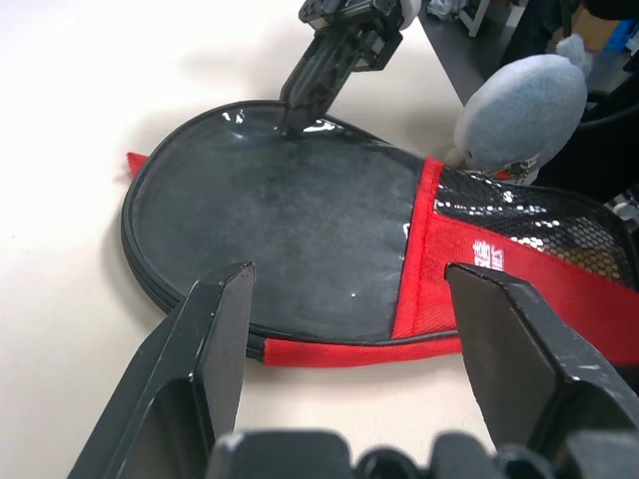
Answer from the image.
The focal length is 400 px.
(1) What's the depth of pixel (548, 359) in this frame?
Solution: Its depth is about 6.2 centimetres.
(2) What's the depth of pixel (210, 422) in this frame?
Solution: Its depth is about 6.4 centimetres.
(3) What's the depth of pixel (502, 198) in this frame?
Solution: Its depth is about 26.1 centimetres.
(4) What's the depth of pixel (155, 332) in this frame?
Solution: Its depth is about 6.8 centimetres.
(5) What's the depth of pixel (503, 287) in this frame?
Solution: Its depth is about 7.7 centimetres.
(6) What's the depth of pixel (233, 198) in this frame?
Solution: Its depth is about 23.5 centimetres.
